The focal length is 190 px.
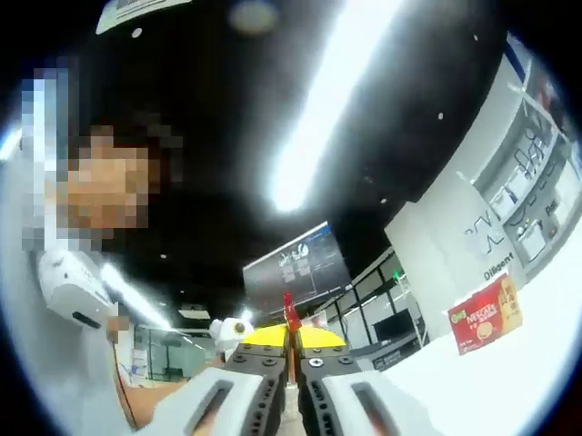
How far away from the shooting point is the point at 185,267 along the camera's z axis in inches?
115.54

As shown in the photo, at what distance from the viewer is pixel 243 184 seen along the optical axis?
6.663 ft

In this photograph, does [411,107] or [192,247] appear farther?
[192,247]

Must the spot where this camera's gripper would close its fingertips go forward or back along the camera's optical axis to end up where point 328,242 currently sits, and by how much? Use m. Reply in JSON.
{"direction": "forward", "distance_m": 0.767}

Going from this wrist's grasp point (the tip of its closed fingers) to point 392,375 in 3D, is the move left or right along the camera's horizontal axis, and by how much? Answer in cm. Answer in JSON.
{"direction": "right", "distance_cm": 39.0}

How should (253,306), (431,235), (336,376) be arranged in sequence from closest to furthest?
(336,376)
(253,306)
(431,235)

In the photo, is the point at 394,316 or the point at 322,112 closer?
the point at 322,112

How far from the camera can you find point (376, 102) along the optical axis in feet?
4.769

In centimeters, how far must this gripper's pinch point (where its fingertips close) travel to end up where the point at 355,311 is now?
508.3

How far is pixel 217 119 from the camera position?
55.66 inches

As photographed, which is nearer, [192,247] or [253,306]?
[253,306]

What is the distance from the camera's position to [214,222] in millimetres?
2363

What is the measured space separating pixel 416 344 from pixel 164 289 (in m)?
4.735

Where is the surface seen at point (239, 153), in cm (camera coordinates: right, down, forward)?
(-53.6, -82.1, 173.1)

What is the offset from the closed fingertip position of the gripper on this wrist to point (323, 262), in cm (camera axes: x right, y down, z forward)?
(12.5, 7.2, 74.5)

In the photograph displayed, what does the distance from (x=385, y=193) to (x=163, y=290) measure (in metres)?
4.608

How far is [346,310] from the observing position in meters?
4.833

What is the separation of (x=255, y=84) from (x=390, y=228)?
289.8 centimetres

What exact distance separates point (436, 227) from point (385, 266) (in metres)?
1.729

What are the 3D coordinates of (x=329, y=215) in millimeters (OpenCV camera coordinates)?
(507, -278, 2661)

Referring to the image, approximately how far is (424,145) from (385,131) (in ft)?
2.278

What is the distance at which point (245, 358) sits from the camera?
0.066 m

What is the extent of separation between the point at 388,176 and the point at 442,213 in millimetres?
1056

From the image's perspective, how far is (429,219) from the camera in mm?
2443

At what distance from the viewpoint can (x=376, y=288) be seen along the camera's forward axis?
157.48 inches

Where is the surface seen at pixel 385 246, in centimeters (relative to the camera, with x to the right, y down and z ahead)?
(186.2, 22.7, 359.7)

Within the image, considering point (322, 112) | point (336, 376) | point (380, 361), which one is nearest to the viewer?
point (336, 376)
